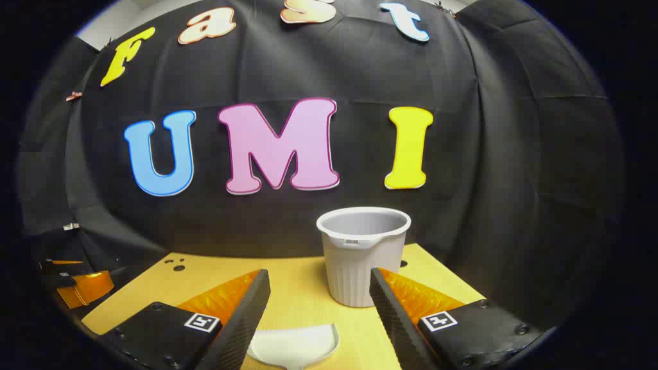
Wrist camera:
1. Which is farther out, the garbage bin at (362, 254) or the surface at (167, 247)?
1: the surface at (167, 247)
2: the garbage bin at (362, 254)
1
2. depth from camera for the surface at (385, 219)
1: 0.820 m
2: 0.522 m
2
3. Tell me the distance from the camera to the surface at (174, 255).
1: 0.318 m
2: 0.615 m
2
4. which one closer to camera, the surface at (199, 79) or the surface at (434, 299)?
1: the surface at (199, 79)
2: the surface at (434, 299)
2
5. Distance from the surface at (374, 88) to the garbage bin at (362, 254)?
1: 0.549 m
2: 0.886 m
1
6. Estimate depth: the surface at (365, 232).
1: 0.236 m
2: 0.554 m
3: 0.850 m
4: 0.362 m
2
